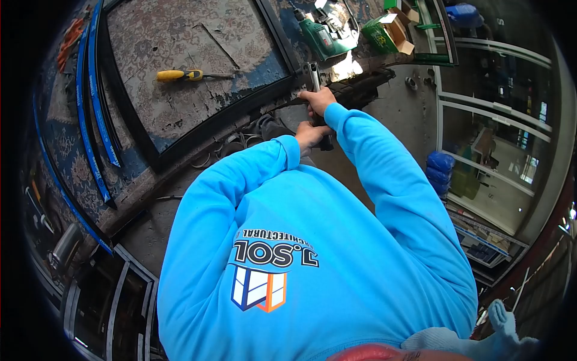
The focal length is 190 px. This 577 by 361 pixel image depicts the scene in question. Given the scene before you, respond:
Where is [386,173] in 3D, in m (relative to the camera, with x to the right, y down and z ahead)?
(0.143, -0.006, 0.306)

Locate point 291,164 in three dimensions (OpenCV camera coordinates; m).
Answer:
(-0.030, -0.028, 0.396)

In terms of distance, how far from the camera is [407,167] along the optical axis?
0.28 metres

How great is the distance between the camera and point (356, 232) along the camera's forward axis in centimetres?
22.4

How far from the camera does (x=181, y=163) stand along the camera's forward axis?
41.4 centimetres

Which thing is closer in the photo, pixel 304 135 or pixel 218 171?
pixel 218 171

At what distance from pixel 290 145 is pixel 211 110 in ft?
0.78

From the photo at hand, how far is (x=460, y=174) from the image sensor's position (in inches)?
92.21

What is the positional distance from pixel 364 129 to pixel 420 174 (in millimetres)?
142

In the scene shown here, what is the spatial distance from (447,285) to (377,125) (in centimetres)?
31.6

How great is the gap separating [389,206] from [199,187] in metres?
0.31

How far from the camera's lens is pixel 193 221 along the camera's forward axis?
8.06 inches

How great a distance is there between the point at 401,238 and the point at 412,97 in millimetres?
2361

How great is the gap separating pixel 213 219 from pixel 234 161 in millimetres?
120

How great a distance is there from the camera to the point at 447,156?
226.2cm

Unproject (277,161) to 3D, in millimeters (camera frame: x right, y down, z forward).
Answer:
(-55, -32, 363)

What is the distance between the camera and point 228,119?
43.9 centimetres

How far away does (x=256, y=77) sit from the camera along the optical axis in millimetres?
434

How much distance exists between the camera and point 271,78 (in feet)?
1.49
